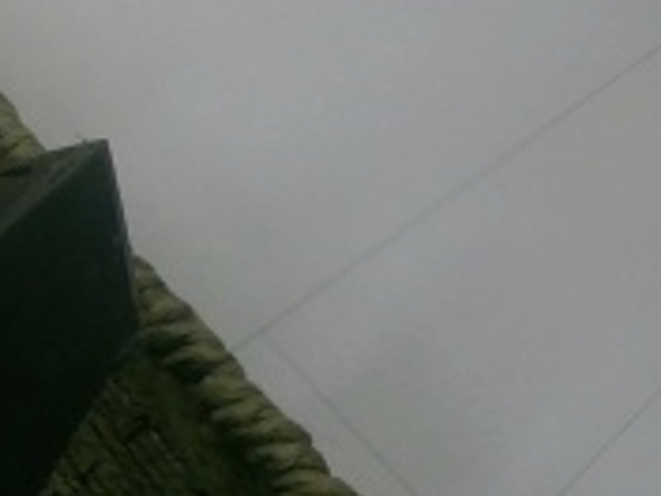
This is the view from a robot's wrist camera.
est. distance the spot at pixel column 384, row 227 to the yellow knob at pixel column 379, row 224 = yellow knob not found
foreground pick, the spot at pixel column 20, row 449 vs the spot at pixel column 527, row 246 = the spot at pixel column 20, row 449
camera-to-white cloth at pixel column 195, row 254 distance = white cloth not visible
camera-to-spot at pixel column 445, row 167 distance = 27.6cm
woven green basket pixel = column 245, row 430
